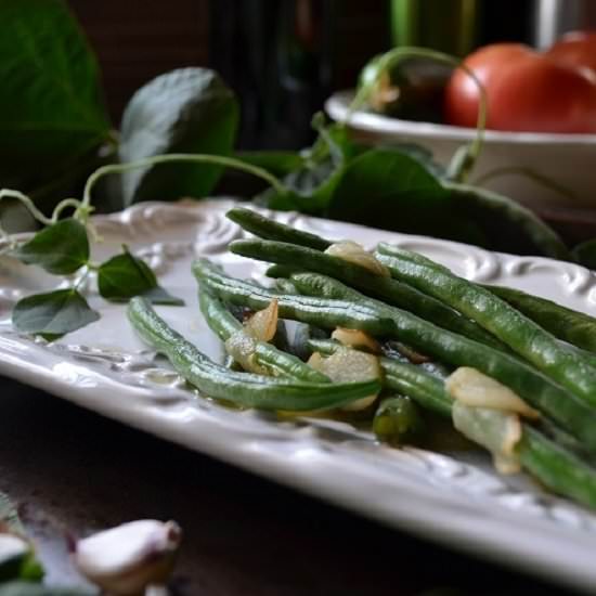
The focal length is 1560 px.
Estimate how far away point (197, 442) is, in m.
0.381
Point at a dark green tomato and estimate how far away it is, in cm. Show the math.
Location: (406, 88)
Edge pixels: (359, 82), (442, 92)
Apparent span = √((442 - 359)² + (92 - 82)²) = 84 px
Physical span ≈ 4.0 cm
Distance = focal length × physical span / apparent span = 1560 × 4.0 / 84 = 74.3 cm
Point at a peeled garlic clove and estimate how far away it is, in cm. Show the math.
Location: (358, 257)
Edge pixels: (332, 244), (390, 275)
Apparent span = √((390 - 332)² + (275 - 244)²) = 66 px
Physical span ≈ 1.9 cm
Distance = focal length × physical span / apparent span = 1560 × 1.9 / 66 = 44.9 cm
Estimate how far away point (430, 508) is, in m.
0.349
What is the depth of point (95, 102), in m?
0.647
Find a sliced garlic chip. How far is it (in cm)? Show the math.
Location: (486, 392)
Edge pixels: (448, 377), (539, 414)
Apparent span = √((539 - 448)² + (414 - 377)²) = 98 px
Physical span ≈ 2.4 cm
Distance = focal length × physical span / apparent span = 1560 × 2.4 / 98 = 38.2 cm
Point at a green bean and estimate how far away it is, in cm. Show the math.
Location: (364, 283)
Edge pixels: (234, 242), (505, 348)
Apparent span = √((505 - 234)² + (348 - 242)²) = 291 px
Physical span ≈ 8.3 cm
Distance = focal length × physical span / apparent span = 1560 × 8.3 / 291 = 44.5 cm
